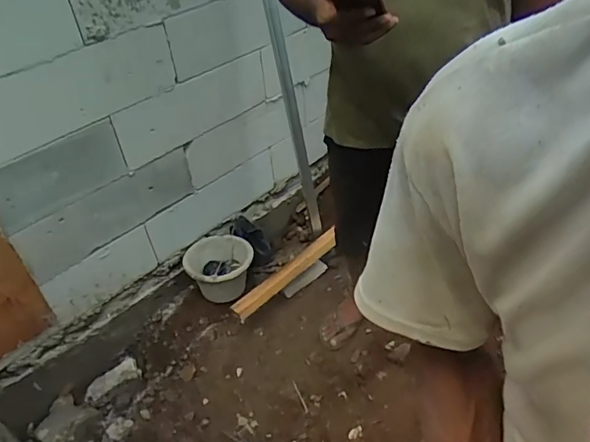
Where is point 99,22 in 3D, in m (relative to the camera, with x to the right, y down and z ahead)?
(-0.556, -0.564, 1.366)

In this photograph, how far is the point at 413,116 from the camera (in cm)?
28.2

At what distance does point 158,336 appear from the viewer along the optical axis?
1.746 metres

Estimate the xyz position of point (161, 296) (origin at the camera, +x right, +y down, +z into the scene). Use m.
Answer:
(-0.500, 0.284, 1.801)

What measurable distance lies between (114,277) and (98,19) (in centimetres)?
83.1

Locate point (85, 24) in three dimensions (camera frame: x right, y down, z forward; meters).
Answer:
(-0.596, -0.561, 1.366)

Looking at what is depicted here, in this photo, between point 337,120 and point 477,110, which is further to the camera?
point 337,120

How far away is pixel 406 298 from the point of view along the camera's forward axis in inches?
14.96

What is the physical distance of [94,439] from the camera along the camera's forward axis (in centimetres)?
158.9

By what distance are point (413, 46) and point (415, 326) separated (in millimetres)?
654

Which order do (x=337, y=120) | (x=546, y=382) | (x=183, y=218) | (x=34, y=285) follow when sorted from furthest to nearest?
1. (x=183, y=218)
2. (x=34, y=285)
3. (x=337, y=120)
4. (x=546, y=382)

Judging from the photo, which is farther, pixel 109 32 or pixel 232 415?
pixel 232 415

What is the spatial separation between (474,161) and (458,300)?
0.131m

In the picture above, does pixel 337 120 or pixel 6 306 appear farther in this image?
pixel 6 306

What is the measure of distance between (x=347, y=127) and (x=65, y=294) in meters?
1.092

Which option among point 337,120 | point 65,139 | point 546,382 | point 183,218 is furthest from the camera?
point 183,218

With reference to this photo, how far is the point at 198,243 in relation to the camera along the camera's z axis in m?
1.837

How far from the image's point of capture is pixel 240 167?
1880 mm

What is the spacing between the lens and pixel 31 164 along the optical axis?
1.297m

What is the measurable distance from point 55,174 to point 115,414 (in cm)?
82.6

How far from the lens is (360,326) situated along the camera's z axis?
64.77 inches

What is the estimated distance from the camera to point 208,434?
1.540m

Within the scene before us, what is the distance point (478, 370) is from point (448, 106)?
293mm
